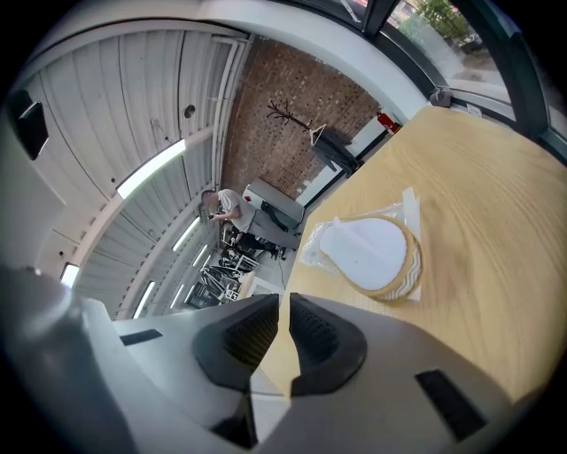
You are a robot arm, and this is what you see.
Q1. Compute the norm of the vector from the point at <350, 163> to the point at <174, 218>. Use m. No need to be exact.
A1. About 4.3m

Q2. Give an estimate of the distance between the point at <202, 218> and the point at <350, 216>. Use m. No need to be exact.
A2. About 5.4m

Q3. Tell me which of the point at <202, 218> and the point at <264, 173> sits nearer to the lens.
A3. The point at <264, 173>

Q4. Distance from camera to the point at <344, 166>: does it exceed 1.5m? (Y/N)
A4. Y

